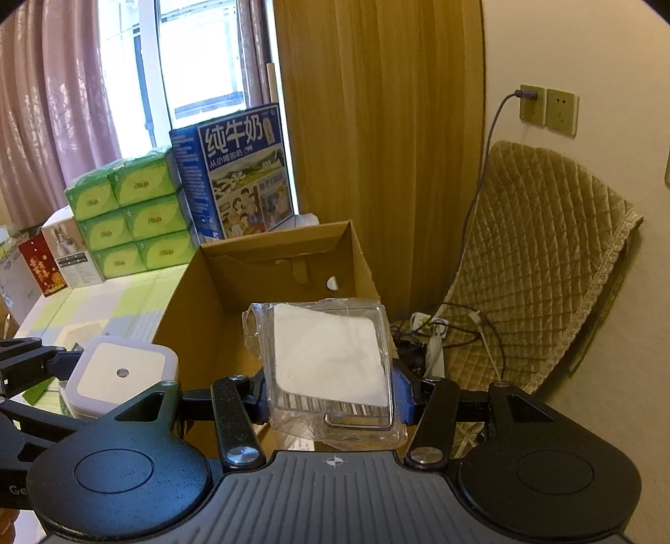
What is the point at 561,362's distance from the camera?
54.8 cm

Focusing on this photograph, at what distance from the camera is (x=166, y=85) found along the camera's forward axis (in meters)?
1.236

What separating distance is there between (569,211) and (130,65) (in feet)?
6.361

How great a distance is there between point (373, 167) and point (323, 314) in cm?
64.9

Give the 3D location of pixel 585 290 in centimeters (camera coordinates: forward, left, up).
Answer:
(39.9, -41.8, 0.0)

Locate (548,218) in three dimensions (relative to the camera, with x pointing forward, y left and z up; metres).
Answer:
(0.483, -0.407, 0.137)

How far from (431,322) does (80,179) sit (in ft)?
2.975

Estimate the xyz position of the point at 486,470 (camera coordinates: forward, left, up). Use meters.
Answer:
(0.049, -0.030, -0.035)

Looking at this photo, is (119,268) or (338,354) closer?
(338,354)

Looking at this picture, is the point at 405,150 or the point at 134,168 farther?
the point at 405,150

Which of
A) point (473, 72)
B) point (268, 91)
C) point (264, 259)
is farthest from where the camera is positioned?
point (268, 91)

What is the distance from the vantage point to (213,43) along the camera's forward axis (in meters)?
2.119

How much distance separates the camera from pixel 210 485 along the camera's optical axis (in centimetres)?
4.8

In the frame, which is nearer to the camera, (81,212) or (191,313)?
(191,313)

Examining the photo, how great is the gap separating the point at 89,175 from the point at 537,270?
3.075 feet

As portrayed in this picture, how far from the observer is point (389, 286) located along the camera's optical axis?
0.934 meters

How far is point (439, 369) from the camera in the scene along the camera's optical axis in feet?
2.282

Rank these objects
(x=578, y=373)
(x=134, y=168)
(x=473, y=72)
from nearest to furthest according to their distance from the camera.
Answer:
(x=134, y=168)
(x=578, y=373)
(x=473, y=72)

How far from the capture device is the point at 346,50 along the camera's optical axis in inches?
20.66

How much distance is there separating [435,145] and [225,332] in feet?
2.098

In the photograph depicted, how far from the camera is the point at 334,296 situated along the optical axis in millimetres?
473

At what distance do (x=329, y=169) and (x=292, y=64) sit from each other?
0.262 meters

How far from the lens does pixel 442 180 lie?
2.479ft
